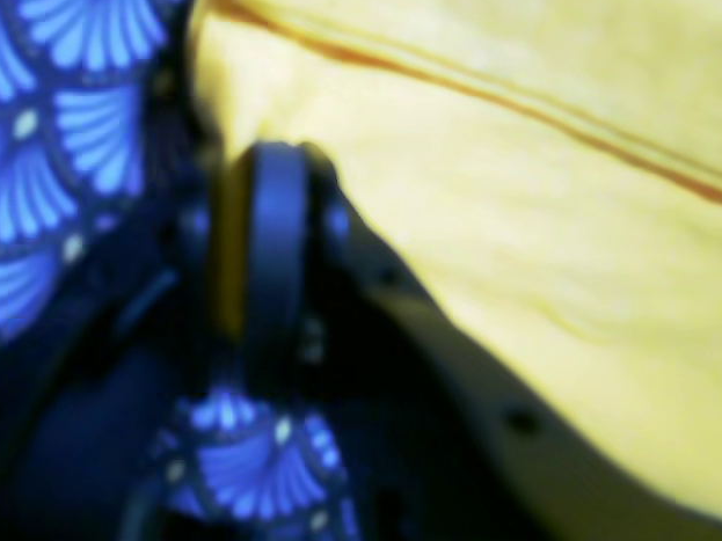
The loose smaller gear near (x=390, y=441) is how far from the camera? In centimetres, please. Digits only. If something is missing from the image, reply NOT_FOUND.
NOT_FOUND
Locate any fabric and estimate the distance from the camera (centimetres). If something is missing from the image, reply NOT_FOUND.
(x=532, y=148), 14.9 centimeters
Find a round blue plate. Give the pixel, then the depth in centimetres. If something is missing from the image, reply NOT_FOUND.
NOT_FOUND
